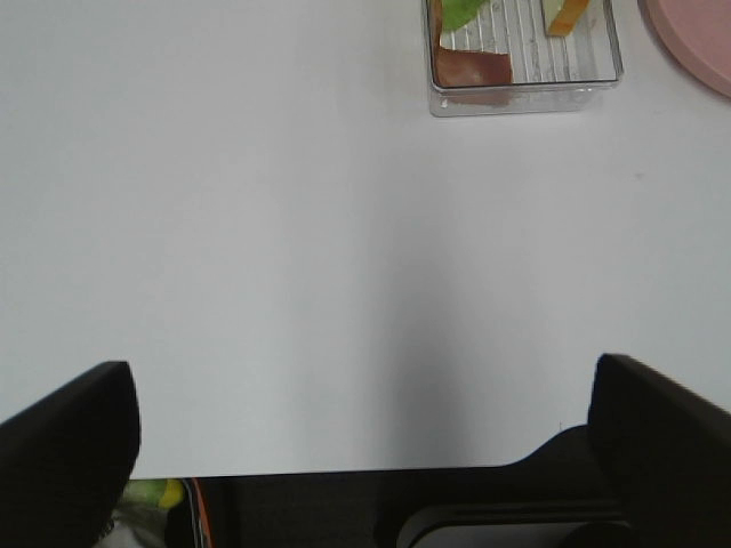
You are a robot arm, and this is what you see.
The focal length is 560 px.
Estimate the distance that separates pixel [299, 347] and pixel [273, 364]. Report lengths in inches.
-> 0.8 in
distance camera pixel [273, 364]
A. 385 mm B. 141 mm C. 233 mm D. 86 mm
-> A.
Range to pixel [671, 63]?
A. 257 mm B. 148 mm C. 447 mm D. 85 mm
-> C.
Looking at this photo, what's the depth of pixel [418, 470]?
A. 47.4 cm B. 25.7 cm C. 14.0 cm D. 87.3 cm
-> A.
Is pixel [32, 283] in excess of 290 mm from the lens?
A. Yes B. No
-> A.
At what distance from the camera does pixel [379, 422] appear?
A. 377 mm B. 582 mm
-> A.
